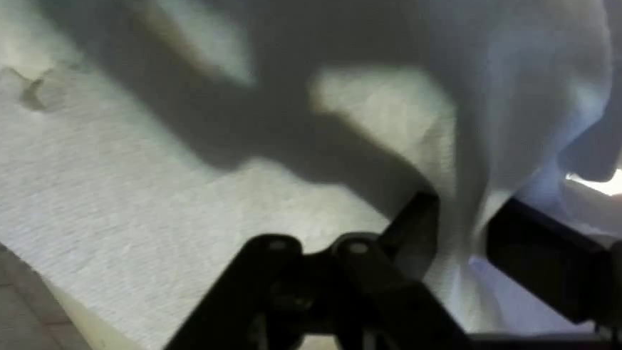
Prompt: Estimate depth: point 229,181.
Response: 15.8 cm

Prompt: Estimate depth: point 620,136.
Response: 13.7 cm

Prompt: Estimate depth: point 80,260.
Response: 16.7 cm

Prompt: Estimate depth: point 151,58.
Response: 14.1 cm

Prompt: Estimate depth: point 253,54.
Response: 13.7 cm

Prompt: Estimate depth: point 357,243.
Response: 12.4 cm

